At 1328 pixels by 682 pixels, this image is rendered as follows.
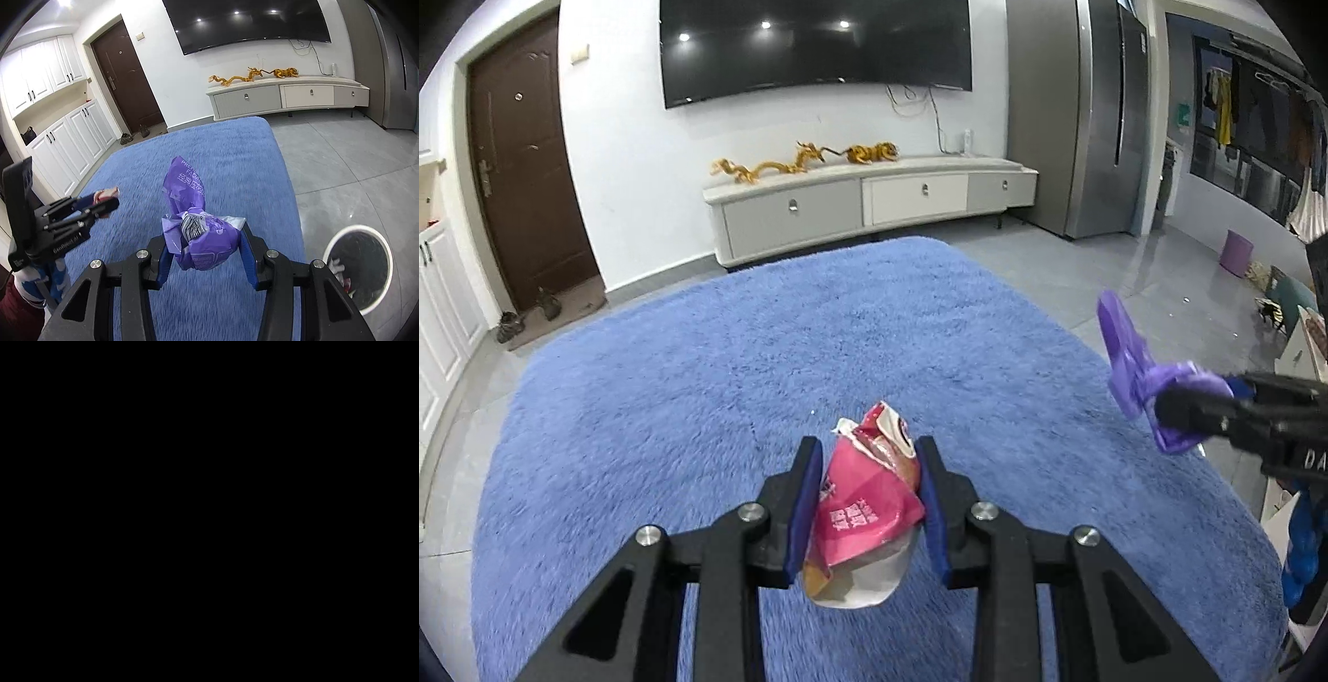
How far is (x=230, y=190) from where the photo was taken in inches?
9.37

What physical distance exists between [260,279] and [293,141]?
48.60 inches

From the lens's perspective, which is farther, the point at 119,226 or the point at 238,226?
the point at 119,226

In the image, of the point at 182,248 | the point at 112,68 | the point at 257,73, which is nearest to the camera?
the point at 182,248

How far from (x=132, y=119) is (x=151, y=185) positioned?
2.54 m

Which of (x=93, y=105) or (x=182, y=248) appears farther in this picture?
(x=93, y=105)

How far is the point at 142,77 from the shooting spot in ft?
6.04

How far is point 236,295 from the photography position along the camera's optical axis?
12.9 centimetres

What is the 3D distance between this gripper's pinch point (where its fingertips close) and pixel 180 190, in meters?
0.04

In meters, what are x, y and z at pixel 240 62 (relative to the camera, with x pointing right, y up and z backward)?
(0.321, 1.153, -1.200)

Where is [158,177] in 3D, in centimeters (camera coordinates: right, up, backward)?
(-10.0, 1.0, -32.6)

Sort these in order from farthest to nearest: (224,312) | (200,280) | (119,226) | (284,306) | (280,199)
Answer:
(119,226)
(280,199)
(200,280)
(224,312)
(284,306)

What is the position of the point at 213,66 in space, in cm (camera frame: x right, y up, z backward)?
(6.4, 112.5, -126.2)

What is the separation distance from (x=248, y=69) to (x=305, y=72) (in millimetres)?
622

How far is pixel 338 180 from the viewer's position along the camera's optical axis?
692 mm

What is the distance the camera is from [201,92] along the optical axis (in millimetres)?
1469

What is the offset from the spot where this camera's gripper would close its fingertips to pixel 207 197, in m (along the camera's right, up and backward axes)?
(0.000, 0.014, -0.112)

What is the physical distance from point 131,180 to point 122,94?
246.3 centimetres

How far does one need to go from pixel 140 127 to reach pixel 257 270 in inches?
92.84

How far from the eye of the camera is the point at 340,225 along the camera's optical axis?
52.5 cm

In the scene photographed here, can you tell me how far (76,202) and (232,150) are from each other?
0.949ft

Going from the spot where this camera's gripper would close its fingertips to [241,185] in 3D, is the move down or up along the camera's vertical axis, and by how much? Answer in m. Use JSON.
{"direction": "up", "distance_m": 0.032}

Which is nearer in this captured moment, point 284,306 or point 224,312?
point 284,306

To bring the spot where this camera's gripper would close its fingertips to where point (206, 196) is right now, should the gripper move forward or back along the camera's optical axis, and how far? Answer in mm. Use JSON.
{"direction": "forward", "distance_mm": 115}

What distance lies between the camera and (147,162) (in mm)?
395

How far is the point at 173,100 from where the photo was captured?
1551 mm

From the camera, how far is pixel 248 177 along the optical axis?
24.5 cm
